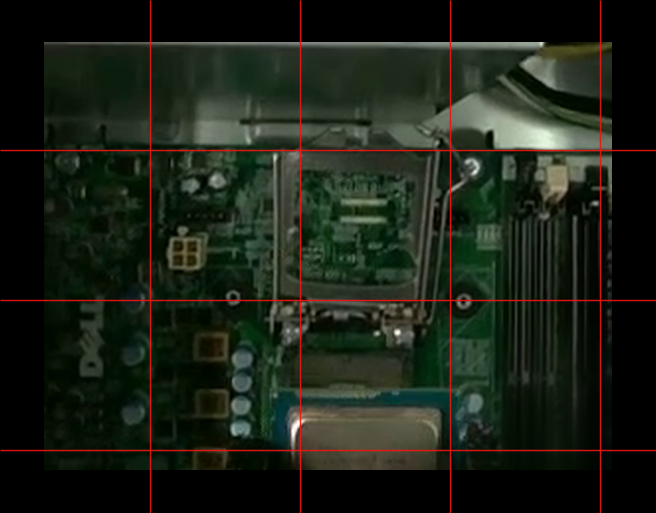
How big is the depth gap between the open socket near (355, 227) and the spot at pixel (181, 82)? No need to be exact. Approx. 99 mm
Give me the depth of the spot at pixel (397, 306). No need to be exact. Approx. 255 mm
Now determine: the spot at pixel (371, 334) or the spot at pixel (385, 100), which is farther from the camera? The spot at pixel (371, 334)
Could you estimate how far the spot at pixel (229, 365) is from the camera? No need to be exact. Approx. 259 mm
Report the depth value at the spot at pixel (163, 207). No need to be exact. Approx. 256 mm
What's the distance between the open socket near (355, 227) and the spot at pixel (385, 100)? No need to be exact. Approx. 75 mm
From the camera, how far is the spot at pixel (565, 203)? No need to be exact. Approx. 248 mm
